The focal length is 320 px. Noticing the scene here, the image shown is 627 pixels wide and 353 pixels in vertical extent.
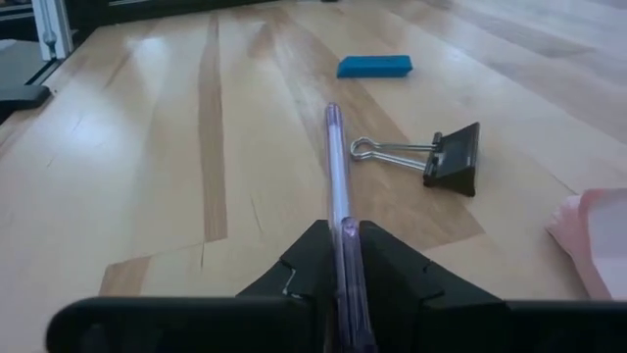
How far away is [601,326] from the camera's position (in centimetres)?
3.6

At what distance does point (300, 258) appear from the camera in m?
0.07

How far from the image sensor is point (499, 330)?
1.49 inches

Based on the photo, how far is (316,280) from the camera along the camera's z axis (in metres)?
0.07

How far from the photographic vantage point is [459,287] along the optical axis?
63 millimetres

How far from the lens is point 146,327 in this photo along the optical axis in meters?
0.04

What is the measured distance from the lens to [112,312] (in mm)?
35

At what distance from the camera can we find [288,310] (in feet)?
0.12

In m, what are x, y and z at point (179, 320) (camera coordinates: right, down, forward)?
(-0.015, 0.016, 0.035)

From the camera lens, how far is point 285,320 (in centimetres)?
3.5

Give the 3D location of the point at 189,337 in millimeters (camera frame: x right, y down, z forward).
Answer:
(-14, 18, 36)

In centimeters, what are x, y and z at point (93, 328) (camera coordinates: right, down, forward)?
(-2.5, 1.7, 3.6)

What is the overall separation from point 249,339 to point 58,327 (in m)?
0.02
